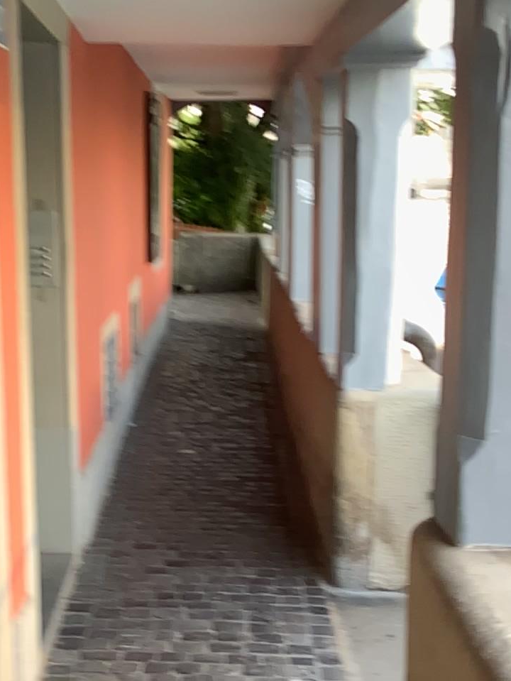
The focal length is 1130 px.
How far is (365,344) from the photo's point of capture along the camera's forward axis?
13.2 ft

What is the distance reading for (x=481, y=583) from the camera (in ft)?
6.87

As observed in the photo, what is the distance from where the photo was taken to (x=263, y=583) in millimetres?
4241

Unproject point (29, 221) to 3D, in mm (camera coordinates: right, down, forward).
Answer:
(-812, -427, 4075)

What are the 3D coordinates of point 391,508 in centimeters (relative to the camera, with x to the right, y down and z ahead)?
(50, 61, 412)

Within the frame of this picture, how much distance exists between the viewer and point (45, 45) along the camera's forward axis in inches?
164

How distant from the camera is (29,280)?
4.07 m

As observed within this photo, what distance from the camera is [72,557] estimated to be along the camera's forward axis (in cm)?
437

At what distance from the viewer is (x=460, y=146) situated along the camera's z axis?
229 cm

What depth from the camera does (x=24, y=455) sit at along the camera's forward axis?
3.76 m

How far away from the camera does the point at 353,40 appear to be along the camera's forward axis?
397 centimetres
